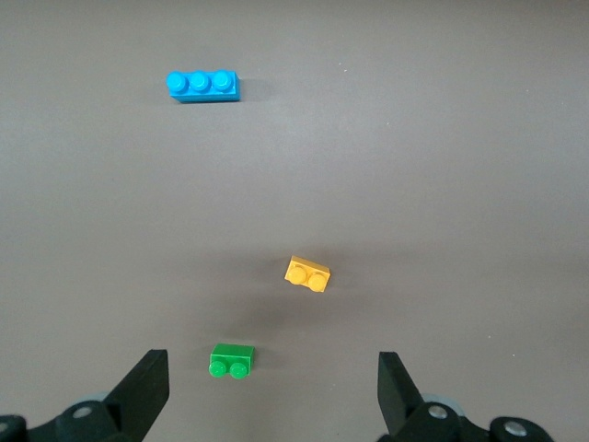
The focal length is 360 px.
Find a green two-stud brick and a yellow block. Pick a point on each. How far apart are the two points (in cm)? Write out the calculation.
Green two-stud brick: pixel (232, 360), depth ≈ 54.7 cm
Yellow block: pixel (308, 273), depth ≈ 52.6 cm
Difference across the image ≈ 18.0 cm
Depth difference = 54.7 - 52.6 = 2.1 cm
Straight-line distance = √(difference across the image² + depth difference²) = √(18.0² + 2.1²) = 18.1 cm
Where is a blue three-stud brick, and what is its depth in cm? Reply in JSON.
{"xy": [203, 85], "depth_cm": 48.3}
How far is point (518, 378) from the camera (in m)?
0.591
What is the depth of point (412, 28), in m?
0.522
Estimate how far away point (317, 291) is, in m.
0.573
